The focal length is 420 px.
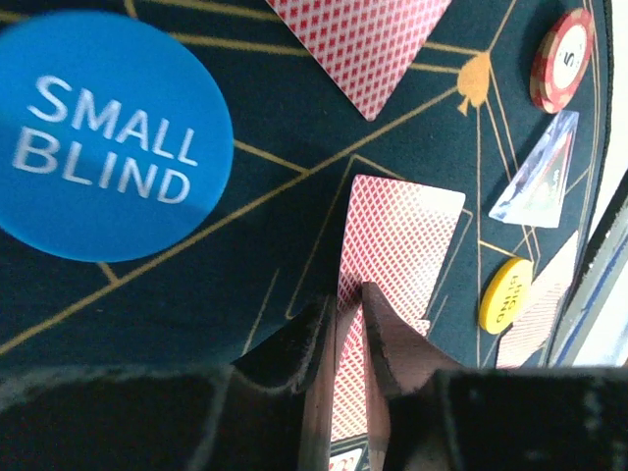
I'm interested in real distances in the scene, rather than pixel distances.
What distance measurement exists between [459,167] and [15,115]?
0.150m

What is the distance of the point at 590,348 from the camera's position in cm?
49.3

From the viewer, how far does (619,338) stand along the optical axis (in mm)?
609

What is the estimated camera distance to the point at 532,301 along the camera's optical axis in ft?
0.958

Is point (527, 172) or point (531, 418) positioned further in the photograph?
point (527, 172)

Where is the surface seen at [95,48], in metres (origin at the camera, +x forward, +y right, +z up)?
(0.082, -0.040, 0.035)

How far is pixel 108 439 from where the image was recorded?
0.032m

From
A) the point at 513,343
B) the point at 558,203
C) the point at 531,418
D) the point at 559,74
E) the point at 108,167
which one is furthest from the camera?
the point at 513,343

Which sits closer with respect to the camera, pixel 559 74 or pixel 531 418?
pixel 531 418

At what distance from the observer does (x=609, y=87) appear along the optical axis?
24.0 cm

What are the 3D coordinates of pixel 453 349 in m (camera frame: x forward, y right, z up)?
(0.239, 0.082, -0.067)

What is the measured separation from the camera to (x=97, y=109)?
0.085 m

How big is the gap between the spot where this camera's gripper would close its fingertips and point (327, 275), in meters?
0.008

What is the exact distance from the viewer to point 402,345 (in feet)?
0.278

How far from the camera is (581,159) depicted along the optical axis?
250mm

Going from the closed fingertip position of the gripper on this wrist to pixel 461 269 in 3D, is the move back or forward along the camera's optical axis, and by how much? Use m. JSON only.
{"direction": "forward", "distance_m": 0.060}

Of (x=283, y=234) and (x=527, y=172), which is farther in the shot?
(x=527, y=172)

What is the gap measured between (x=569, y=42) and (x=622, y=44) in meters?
0.102

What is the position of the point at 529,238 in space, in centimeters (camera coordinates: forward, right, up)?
(24.9, 13.3, -0.2)

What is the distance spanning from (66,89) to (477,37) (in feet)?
0.443

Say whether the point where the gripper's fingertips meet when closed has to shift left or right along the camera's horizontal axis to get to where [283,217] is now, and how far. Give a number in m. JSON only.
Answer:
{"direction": "left", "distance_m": 0.021}

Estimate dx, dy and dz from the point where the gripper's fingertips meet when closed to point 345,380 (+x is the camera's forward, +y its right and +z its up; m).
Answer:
(0.024, 0.002, -0.042)

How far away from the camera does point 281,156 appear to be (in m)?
0.120

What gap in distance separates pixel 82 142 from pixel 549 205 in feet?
0.741

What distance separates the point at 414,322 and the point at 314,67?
126mm

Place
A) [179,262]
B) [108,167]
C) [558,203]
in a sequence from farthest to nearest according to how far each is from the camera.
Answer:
1. [558,203]
2. [179,262]
3. [108,167]
